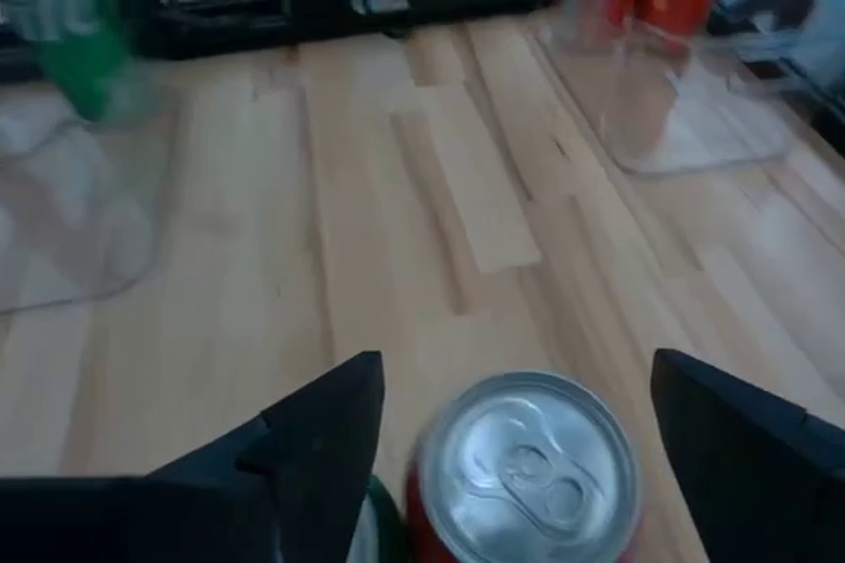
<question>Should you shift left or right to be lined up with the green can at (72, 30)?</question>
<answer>Left.</answer>
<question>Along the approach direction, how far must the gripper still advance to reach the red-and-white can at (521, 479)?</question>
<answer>0.2in.</answer>
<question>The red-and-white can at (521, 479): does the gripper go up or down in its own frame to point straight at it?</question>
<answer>Down.</answer>
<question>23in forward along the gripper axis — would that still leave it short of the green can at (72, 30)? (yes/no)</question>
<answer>No.</answer>
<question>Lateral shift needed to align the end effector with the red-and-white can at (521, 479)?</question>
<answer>Right: 0.2in.</answer>
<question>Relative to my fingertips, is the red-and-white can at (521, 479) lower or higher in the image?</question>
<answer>Lower.</answer>
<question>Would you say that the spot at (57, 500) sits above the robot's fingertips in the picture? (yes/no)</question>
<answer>No.</answer>
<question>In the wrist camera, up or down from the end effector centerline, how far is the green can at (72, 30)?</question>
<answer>Up: 3.9in.</answer>
